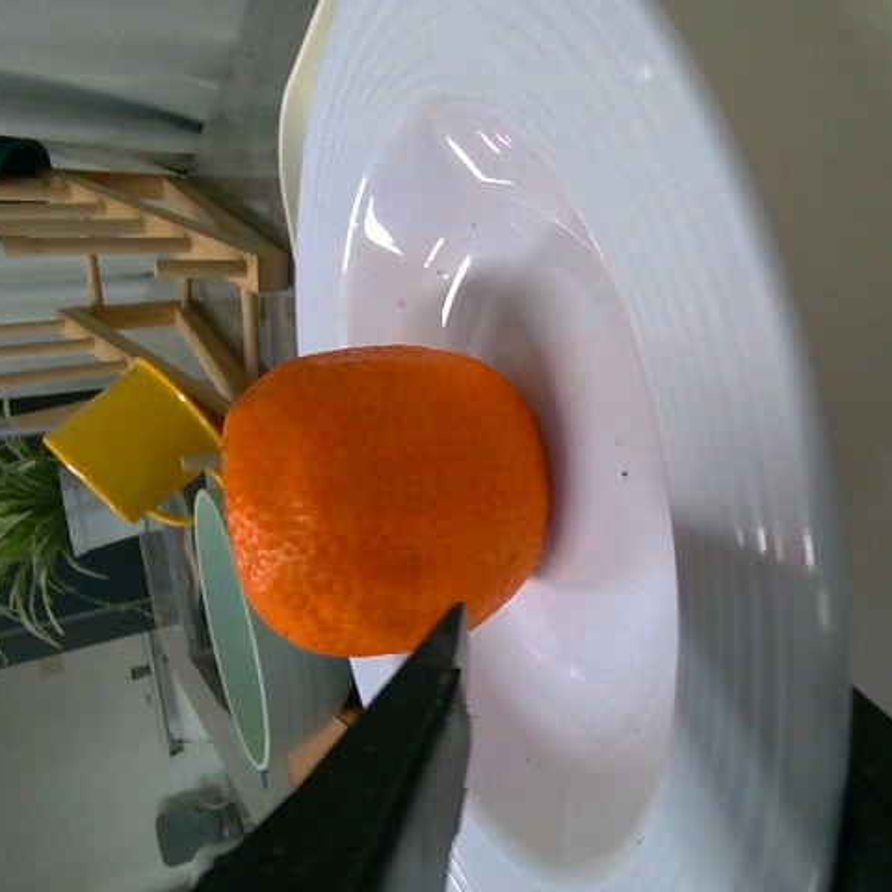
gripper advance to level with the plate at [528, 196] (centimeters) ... 8
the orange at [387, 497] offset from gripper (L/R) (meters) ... left by 0.03
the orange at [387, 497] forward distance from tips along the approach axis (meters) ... 0.04
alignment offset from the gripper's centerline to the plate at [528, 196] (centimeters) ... left by 1, up by 4
